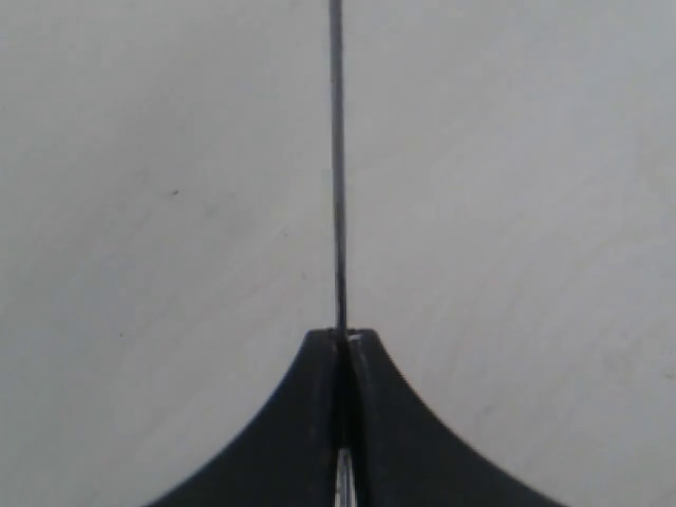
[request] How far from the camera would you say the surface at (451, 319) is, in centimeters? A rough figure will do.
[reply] Roughly 17 centimeters from the viewpoint.
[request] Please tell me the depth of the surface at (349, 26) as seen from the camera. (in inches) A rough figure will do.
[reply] I'd estimate 7 inches.
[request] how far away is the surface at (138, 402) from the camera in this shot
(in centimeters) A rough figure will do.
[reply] 20 centimeters, roughly.
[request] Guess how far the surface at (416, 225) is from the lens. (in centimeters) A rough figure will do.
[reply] It's roughly 18 centimeters from the lens.
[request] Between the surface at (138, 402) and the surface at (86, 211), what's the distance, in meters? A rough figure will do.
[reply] About 0.08 meters.
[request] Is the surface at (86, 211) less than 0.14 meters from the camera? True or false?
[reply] False
